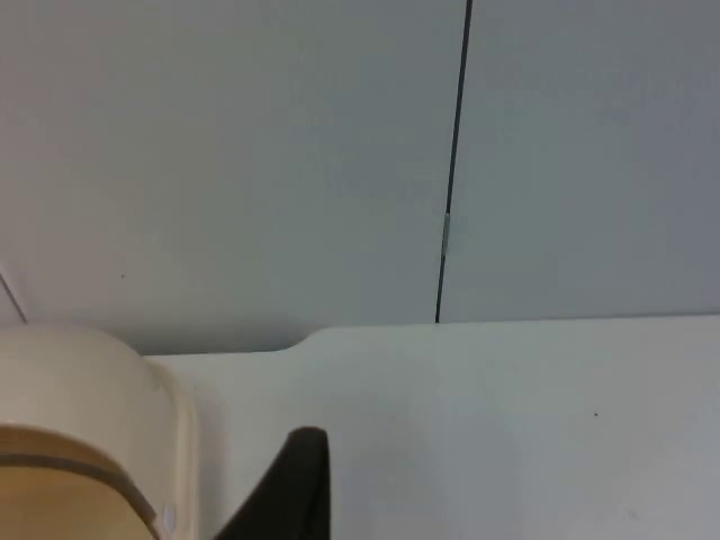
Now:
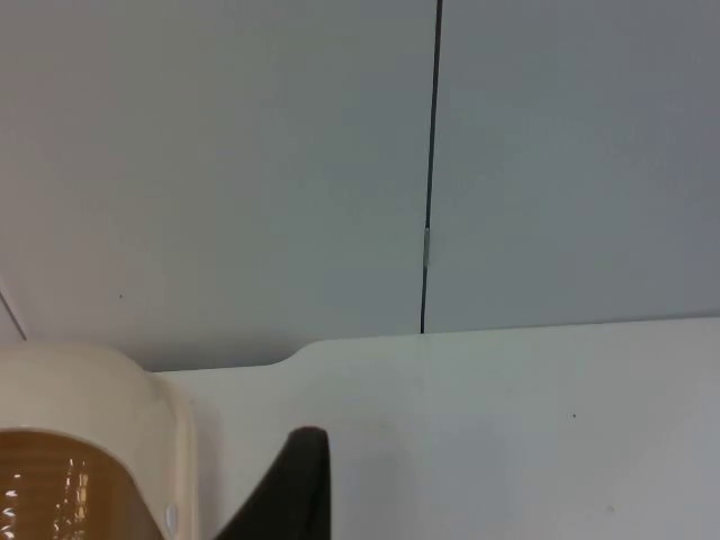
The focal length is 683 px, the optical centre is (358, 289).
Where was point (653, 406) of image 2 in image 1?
[677, 407]
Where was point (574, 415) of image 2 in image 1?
[594, 414]
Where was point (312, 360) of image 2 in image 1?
[320, 348]
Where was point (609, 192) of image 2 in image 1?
[642, 180]
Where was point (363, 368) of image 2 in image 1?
[374, 358]
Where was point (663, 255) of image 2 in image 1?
[694, 248]
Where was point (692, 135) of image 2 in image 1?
out of view
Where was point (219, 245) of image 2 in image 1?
[226, 225]
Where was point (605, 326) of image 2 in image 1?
[629, 321]
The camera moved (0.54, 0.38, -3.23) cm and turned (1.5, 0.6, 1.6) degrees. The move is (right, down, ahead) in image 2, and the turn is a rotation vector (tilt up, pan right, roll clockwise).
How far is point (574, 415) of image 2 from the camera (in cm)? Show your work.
Same point in image 1: (594, 414)
Lens distortion: small
Without the rotation = (594, 414) rotated by (-1.5, -0.6, -1.6) degrees = (591, 426)
Shift in x = 591 - 574 = 17 px
Pixels from centre = 591 - 358 = 233 px
Depth = (focal length * move right - pixels from centre * move ahead) / shift = (683 * 0.54 - 233 * (-3.23)) / 17 = (368.82 - (-752.59)) / 17 = 1121.41 / 17 = 66.0 cm
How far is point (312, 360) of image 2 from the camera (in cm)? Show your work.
Same point in image 1: (320, 348)
Lens distortion: small
Without the rotation = (320, 348) rotated by (-1.5, -0.6, -1.6) degrees = (315, 367)
Shift in y = 367 - 360 = 7 px, too small to triangulate
Depth by eye ≈ 71.4 cm
